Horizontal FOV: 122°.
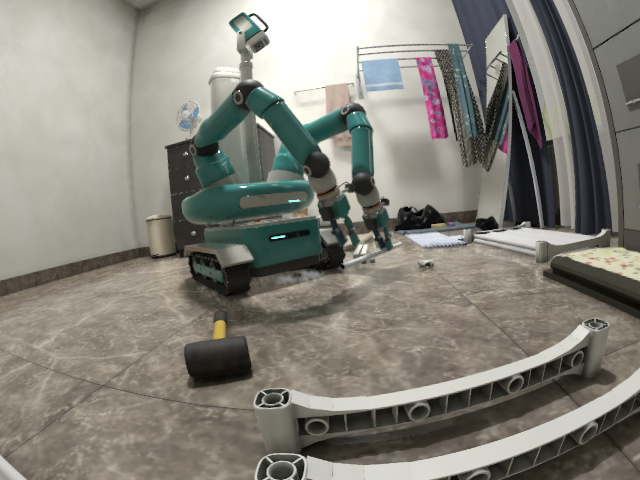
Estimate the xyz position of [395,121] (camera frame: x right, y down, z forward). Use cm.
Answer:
(62.0, -97.3, 228.3)

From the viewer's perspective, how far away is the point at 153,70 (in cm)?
248.0

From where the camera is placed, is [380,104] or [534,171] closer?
[534,171]

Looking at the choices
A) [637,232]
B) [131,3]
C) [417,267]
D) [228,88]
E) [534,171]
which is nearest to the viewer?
[637,232]

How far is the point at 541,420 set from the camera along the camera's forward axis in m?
0.21

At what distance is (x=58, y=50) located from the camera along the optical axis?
58.29 inches

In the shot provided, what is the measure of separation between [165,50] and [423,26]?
2592 millimetres

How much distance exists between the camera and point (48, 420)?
24.6 cm

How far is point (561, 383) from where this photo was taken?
255 millimetres

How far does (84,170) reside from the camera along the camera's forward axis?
6.556 feet

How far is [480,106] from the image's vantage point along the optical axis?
2167 mm

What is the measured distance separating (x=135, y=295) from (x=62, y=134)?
1884 millimetres

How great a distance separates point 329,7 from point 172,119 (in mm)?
1841

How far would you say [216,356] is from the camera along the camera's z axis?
0.41m

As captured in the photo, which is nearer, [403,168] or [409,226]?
[409,226]

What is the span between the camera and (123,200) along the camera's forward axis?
2.52 m

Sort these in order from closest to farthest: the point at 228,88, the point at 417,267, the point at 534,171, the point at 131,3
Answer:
the point at 417,267 < the point at 228,88 < the point at 534,171 < the point at 131,3

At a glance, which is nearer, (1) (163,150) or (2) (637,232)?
(2) (637,232)

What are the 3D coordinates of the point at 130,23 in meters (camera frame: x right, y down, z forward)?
(-2.197, -2.510, 2.344)

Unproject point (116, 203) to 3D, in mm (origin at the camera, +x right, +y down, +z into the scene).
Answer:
(-1961, -352, 2421)

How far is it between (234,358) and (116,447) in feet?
0.72

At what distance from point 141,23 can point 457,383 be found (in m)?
4.12

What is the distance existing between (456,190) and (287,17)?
2.21 meters
